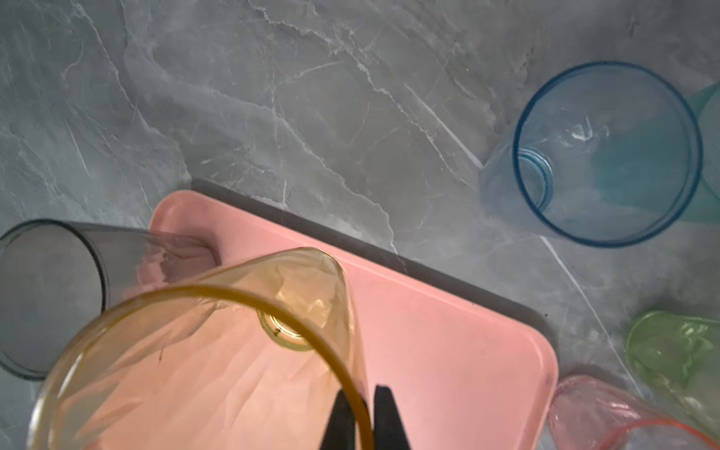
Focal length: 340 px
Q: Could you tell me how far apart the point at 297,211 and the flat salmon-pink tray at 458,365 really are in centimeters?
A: 19.0
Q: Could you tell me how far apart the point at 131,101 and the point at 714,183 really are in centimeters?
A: 45.7
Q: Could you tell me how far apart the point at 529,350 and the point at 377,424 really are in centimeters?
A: 26.1
